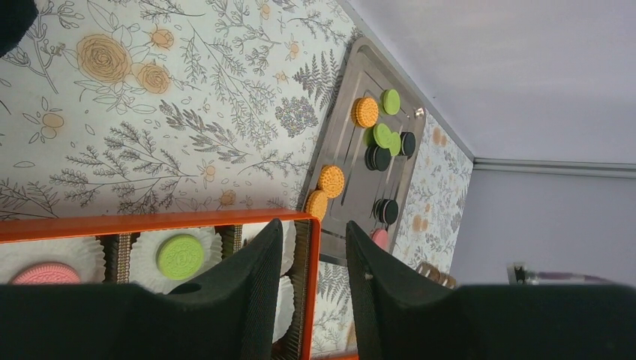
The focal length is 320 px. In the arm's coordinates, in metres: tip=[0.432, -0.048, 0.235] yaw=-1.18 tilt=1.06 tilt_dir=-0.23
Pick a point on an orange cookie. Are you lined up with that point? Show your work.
Orange cookie: at (332, 176)
Where the gripper would land, going straight down: (145, 189)
Gap right in the picture ~ 0.250 m
Gap up in the picture ~ 0.002 m
Picture right, in the arm's axes = (cos(yaw), sin(yaw)) = (cos(-1.18), sin(-1.18)) = (0.381, -0.925)
Picture up, in the arm's axes = (-sin(yaw), cos(yaw)) = (0.925, 0.381)
Move = gap right * picture right + gap up * picture up = 0.250 * (0.381, -0.925) + 0.002 * (0.925, 0.381) = (0.097, -0.230) m
New position = tip + move = (0.432, -0.048) + (0.097, -0.230) = (0.529, -0.278) m
Distance to move = sqrt(0.097**2 + (-0.230)**2) = 0.250 m
Lined up (within 0.02 m)? 0.250 >= 0.02, so no
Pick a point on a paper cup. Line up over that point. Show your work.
Paper cup: at (146, 275)
Where the gripper would land, going straight down: (145, 189)
Gap right in the picture ~ -0.003 m
Gap up in the picture ~ -0.082 m
Picture right, in the arm's axes = (cos(yaw), sin(yaw)) = (cos(-1.18), sin(-1.18)) = (0.381, -0.925)
Picture up, in the arm's axes = (-sin(yaw), cos(yaw)) = (0.925, 0.381)
Move = gap right * picture right + gap up * picture up = -0.003 * (0.381, -0.925) + (-0.082) * (0.925, 0.381) = (-0.077, -0.028) m
New position = tip + move = (0.432, -0.048) + (-0.077, -0.028) = (0.355, -0.076) m
Distance to move = sqrt((-0.077)**2 + (-0.028)**2) = 0.082 m
Lined up already (within 0.02 m)? 0.082 >= 0.02, so no
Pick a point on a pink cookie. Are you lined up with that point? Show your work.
Pink cookie: at (49, 273)
Where the gripper would land, going straight down: (145, 189)
Gap right in the picture ~ -0.075 m
Gap up in the picture ~ -0.060 m
Picture right, in the arm's axes = (cos(yaw), sin(yaw)) = (cos(-1.18), sin(-1.18)) = (0.381, -0.925)
Picture up, in the arm's axes = (-sin(yaw), cos(yaw)) = (0.925, 0.381)
Move = gap right * picture right + gap up * picture up = -0.075 * (0.381, -0.925) + (-0.060) * (0.925, 0.381) = (-0.084, 0.047) m
New position = tip + move = (0.432, -0.048) + (-0.084, 0.047) = (0.348, -0.001) m
Distance to move = sqrt((-0.084)**2 + 0.047**2) = 0.096 m
Lined up (within 0.02 m)? 0.096 >= 0.02, so no
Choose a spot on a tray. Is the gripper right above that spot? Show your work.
Tray: at (372, 76)
Where the gripper would land, going straight down: (145, 189)
Gap right in the picture ~ 0.347 m
Gap up in the picture ~ 0.162 m
Picture right, in the arm's axes = (cos(yaw), sin(yaw)) = (cos(-1.18), sin(-1.18)) = (0.381, -0.925)
Picture up, in the arm's axes = (-sin(yaw), cos(yaw)) = (0.925, 0.381)
Move = gap right * picture right + gap up * picture up = 0.347 * (0.381, -0.925) + 0.162 * (0.925, 0.381) = (0.282, -0.259) m
New position = tip + move = (0.432, -0.048) + (0.282, -0.259) = (0.714, -0.307) m
Distance to move = sqrt(0.282**2 + (-0.259)**2) = 0.383 m
Lined up (within 0.02 m)? 0.383 >= 0.02, so no
